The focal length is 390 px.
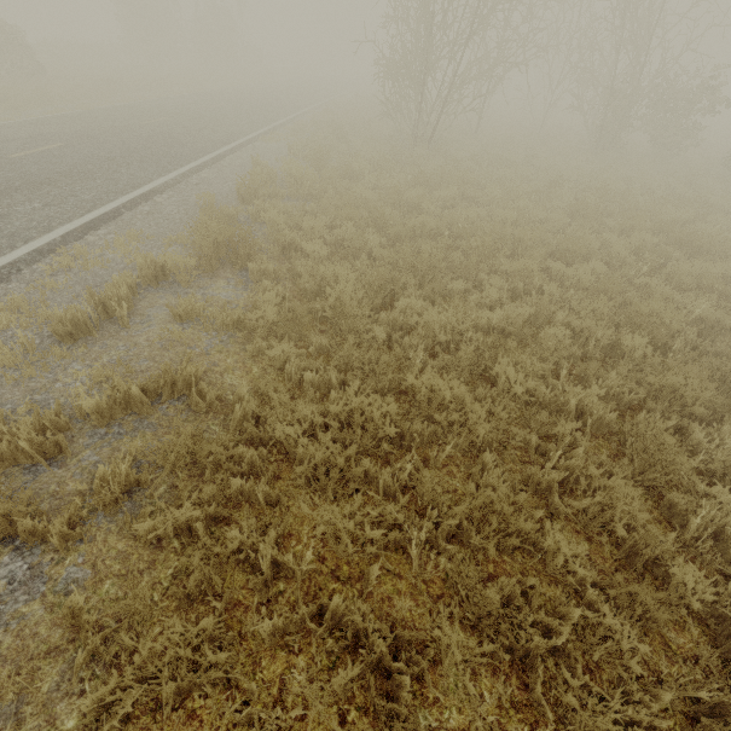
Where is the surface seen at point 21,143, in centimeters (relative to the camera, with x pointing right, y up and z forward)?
(-923, 596, 1038)

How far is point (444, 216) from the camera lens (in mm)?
8622

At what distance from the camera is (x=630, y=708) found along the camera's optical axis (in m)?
2.34

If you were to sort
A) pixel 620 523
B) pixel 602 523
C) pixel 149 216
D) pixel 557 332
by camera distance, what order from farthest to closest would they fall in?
pixel 149 216
pixel 557 332
pixel 602 523
pixel 620 523

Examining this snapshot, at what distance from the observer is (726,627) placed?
2872 mm

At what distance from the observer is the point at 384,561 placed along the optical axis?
10.2ft

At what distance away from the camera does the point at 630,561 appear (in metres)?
3.31

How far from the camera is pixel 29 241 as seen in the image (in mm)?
6259

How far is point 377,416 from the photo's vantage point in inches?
142

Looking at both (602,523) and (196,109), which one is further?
(196,109)

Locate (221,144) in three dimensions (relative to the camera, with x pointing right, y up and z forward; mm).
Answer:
(-4805, 7395, 12900)

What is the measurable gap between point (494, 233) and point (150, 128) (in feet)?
41.3

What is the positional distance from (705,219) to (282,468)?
13567 millimetres

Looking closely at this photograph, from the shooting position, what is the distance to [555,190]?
1201 centimetres

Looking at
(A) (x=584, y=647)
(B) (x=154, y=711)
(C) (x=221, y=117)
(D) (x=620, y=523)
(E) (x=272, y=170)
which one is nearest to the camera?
(B) (x=154, y=711)

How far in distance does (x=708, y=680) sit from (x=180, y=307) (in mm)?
6097

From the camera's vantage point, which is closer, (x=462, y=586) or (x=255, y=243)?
(x=462, y=586)

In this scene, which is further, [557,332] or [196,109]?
[196,109]

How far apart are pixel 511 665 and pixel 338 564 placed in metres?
1.39

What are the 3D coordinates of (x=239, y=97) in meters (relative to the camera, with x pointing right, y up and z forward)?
(-7.31, 15.61, 22.41)

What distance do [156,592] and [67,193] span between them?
854cm

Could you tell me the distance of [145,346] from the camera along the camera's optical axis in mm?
4743

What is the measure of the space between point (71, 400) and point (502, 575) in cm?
417
